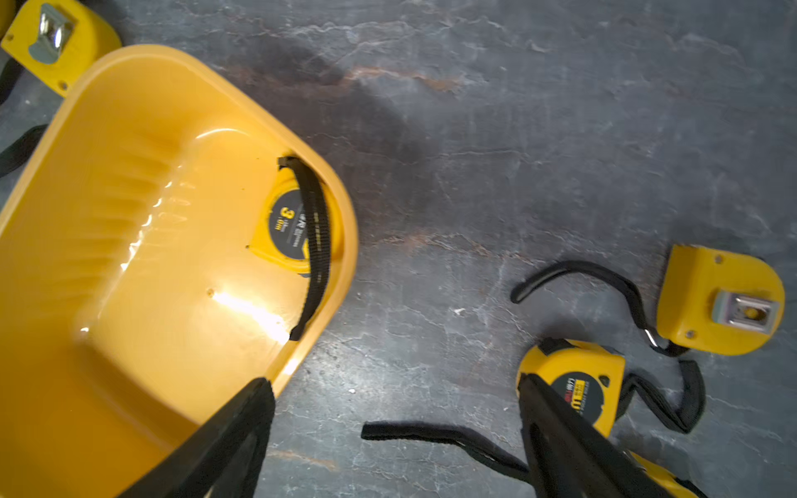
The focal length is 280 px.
The lateral correction needed for the black strap at (319,241) is to the left.
The axial distance from the jaws to the black strap at (319,241) is 7 cm.
The vertical component of the black strap at (319,241)'s offset from the gripper axis, in the wrist image, is 2 cm up.
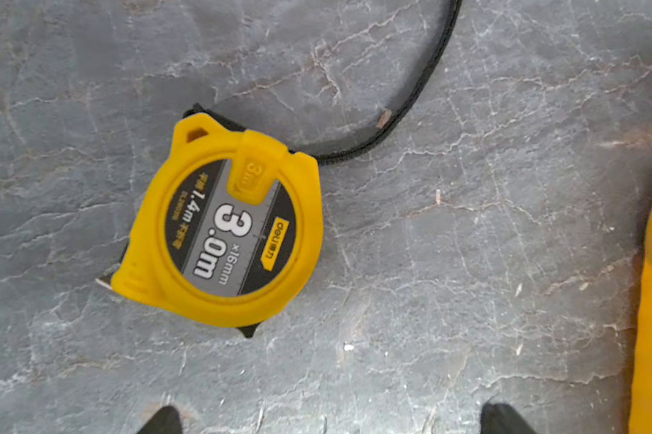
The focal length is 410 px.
The lateral correction needed for the clip-up tape measure at (226,233) is to the left.
The axial distance from the jaws to the clip-up tape measure at (226,233) is 5 cm.
The vertical component of the clip-up tape measure at (226,233)'s offset from the gripper axis, in the wrist image, is 2 cm up.
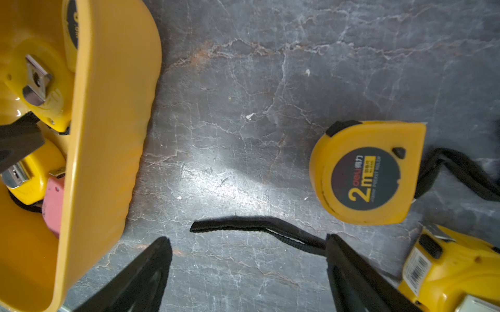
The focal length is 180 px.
The lateral correction needed for the clip-up tape measure at (367,155) is to the right.
The axial distance from the jaws to the clip-up tape measure at (367,155) is 2 cm.
The vertical component of the clip-up tape measure at (367,155)'s offset from the gripper axis, in the wrist image, is 4 cm up.
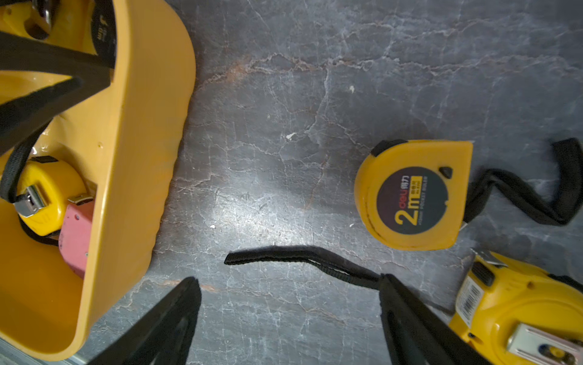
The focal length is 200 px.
The lateral correction needed for the clip-up tape measure at (414,175) is to the right.
The axial distance from the jaws to the clip-up tape measure at (414,175) is 3 cm.
The vertical component of the clip-up tape measure at (414,175)'s offset from the gripper axis, in the wrist image, is 4 cm up.
